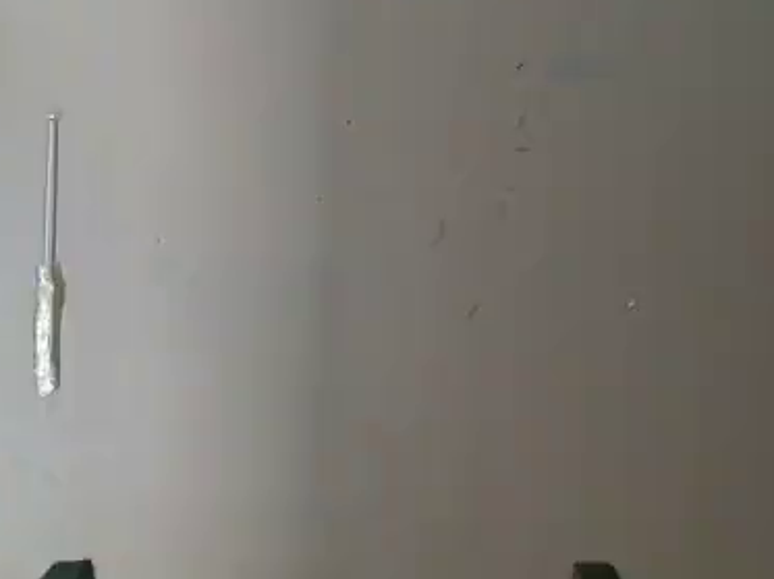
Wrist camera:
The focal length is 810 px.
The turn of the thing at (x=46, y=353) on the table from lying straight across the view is 88 degrees.
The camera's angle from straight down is 6 degrees.
